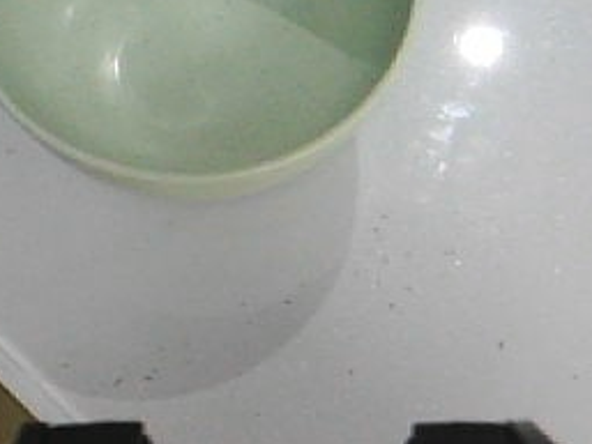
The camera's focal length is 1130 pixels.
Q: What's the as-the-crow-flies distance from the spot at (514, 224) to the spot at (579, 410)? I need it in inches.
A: 2.4 in
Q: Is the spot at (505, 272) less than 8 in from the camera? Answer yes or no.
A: no
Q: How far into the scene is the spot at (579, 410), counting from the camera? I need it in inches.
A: 13.7 in
